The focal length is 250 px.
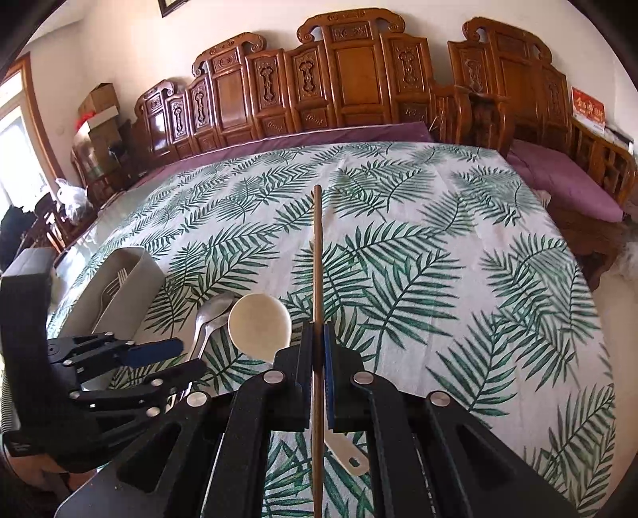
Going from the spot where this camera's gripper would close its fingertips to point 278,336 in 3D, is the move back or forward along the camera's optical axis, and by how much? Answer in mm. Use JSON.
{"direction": "forward", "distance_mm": 67}

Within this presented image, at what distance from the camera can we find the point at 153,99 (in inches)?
45.02

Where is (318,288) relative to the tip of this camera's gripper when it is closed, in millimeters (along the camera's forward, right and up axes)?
(10, -1, 26)

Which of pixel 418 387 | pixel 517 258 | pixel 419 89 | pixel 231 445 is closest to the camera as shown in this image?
pixel 231 445

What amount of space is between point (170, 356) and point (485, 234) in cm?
36.0

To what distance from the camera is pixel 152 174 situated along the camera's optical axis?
52.47 inches

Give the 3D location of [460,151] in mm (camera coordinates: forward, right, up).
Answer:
(419, 307, 253)

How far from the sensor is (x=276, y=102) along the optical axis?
1.039 metres

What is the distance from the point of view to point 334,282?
0.242 m

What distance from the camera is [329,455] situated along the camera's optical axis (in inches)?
5.27

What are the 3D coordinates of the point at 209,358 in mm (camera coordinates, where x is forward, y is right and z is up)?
(206, -102, -85)

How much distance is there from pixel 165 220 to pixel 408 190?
18.51 inches

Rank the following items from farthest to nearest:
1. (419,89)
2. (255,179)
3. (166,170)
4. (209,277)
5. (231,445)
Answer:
(166,170) > (419,89) > (255,179) > (209,277) > (231,445)

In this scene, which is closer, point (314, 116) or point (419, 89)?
point (419, 89)

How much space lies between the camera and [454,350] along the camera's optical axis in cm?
16.8

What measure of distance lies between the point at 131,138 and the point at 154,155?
0.371 metres

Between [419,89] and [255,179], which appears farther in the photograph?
[419,89]

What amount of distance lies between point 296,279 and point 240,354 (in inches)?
3.77

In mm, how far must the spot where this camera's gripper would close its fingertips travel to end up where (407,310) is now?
108

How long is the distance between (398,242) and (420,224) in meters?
0.043

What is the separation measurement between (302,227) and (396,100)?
98.7cm

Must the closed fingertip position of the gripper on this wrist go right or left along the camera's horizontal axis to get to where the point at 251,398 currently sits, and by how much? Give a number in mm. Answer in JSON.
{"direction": "left", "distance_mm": 22}

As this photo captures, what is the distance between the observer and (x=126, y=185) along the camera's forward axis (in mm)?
1370

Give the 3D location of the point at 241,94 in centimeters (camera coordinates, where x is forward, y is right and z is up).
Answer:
(105.0, -41.9, 96.0)

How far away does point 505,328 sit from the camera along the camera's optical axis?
16.6cm

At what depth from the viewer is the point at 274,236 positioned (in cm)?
31.5
